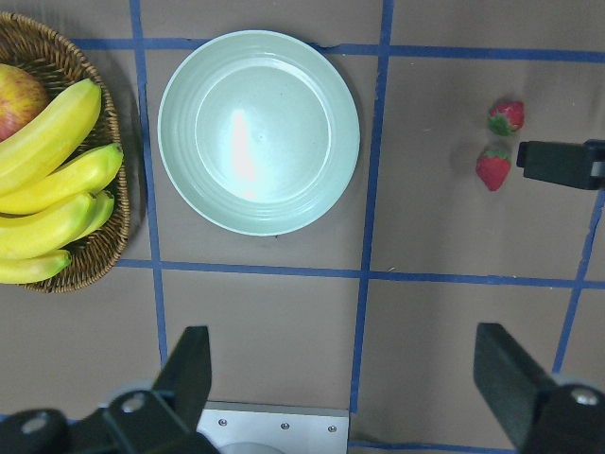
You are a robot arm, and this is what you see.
Camera-to-strawberry seen at [492, 167] range? Use a full sentence. From the look of it, the strawberry seen at [492, 167] is 0.433 m from the camera.
How wide must the gripper open to fit around the strawberry seen at [492, 167]? Use a full sentence. The strawberry seen at [492, 167] is roughly 0.032 m across.
I'm wondering whether the plate is less wide than 0.5 m. Reply YES or NO. YES.
